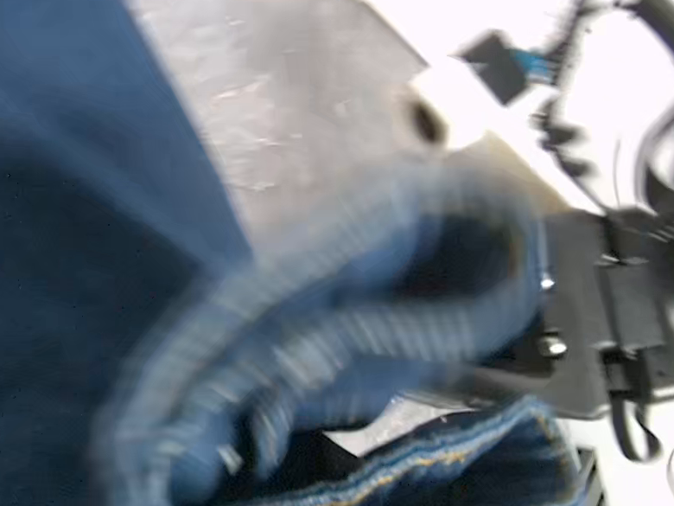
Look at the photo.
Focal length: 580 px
What depth would a depth sensor at the camera report for the spot at pixel (573, 385)?
(1) 4.6 inches
(2) 9.2 inches
(3) 37.3 inches
(4) 18.6 inches
(2) 9.2 inches
If I'm looking through this camera, how far away is the spot at pixel (215, 57)?
(1) 20.3 inches
(2) 39.9 inches
(3) 78.5 inches
(4) 10.3 inches
(4) 10.3 inches
Which lies at the greater depth: the spot at pixel (340, 19) or the spot at pixel (598, 314)?
(1) the spot at pixel (340, 19)
(2) the spot at pixel (598, 314)
(1) the spot at pixel (340, 19)
How far away does the spot at pixel (283, 197) sit from the point where this was shot?
(1) 11.2 inches
(2) 6.8 inches
(1) 11.2 inches
